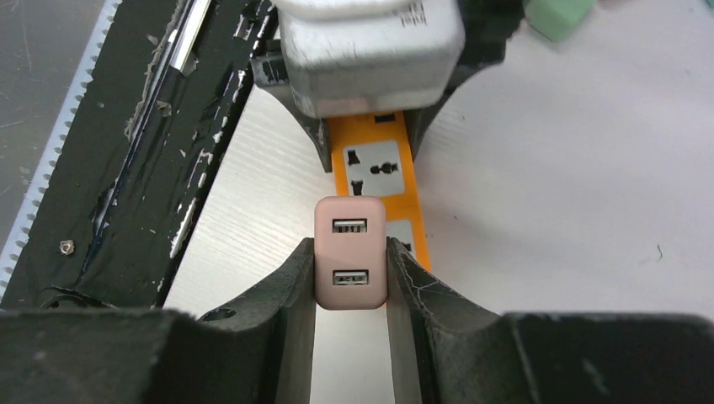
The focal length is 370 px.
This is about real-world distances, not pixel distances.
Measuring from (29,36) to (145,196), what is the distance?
158mm

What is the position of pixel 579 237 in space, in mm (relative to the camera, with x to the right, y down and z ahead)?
(153, 24, 247)

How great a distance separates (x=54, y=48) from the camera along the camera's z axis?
0.917 ft

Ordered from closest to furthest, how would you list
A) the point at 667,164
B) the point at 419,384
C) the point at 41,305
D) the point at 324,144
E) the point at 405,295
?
1. the point at 419,384
2. the point at 405,295
3. the point at 324,144
4. the point at 667,164
5. the point at 41,305

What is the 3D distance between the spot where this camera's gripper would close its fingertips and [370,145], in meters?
0.093

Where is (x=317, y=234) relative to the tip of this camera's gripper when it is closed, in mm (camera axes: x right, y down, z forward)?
(-12, -6, -22)

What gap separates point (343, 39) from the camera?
8.1 cm

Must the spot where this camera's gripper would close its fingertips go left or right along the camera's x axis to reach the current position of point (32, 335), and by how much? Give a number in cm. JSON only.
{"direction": "left", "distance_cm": 2.8}

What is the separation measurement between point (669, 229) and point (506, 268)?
0.111 meters

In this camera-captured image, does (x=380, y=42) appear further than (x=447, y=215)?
No

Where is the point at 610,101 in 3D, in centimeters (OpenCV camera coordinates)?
(17.7, -7.0, 24.9)

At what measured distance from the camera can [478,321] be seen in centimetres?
6.6

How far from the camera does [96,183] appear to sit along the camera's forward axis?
0.270m

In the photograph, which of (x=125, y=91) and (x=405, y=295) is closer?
(x=405, y=295)

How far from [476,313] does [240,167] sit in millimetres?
227

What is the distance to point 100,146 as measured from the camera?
10.67 inches

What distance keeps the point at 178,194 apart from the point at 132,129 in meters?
0.060

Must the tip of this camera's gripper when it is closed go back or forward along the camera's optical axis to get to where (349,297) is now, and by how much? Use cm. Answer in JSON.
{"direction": "back", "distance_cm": 2.2}

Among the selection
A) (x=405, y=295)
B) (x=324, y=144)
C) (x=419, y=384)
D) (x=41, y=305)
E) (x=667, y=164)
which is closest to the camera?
(x=419, y=384)

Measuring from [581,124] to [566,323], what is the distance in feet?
0.868

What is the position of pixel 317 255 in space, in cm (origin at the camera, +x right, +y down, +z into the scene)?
(-1.3, 1.8, 12.5)

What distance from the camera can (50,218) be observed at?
0.272 m

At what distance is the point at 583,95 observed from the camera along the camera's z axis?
0.251 metres

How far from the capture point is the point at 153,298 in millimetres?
267

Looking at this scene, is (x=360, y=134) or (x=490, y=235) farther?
(x=490, y=235)

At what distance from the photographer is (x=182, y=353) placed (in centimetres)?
3.8

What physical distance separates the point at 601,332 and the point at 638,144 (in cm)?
27.9
